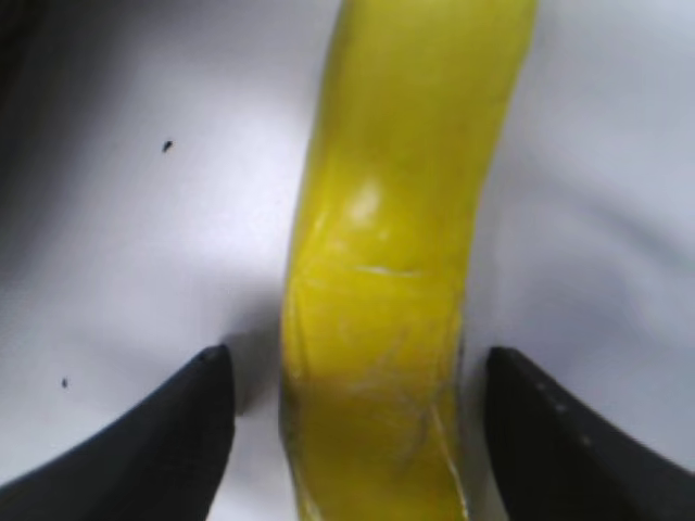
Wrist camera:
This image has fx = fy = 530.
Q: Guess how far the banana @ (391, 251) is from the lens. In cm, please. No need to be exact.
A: approx. 10 centimeters
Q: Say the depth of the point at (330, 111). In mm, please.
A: approx. 98 millimeters
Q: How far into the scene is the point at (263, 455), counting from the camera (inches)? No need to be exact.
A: approx. 5 inches
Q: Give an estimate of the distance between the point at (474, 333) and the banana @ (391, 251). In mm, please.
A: approx. 33 millimeters
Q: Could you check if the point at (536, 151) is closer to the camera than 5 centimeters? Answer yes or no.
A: no
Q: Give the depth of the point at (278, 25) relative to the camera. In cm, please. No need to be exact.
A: approx. 10 centimeters
